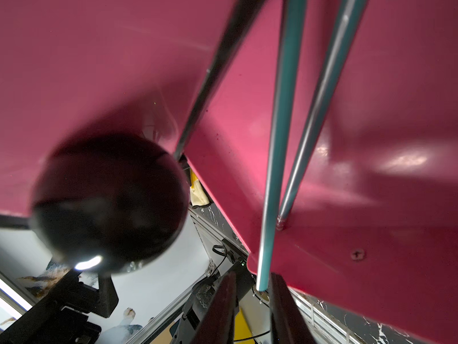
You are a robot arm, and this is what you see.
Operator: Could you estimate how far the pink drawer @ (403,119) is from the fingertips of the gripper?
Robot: The Euclidean distance from the gripper fingertips to the pink drawer @ (403,119) is 8.9 cm.
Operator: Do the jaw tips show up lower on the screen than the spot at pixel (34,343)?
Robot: No.
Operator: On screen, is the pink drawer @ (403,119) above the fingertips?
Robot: Yes.
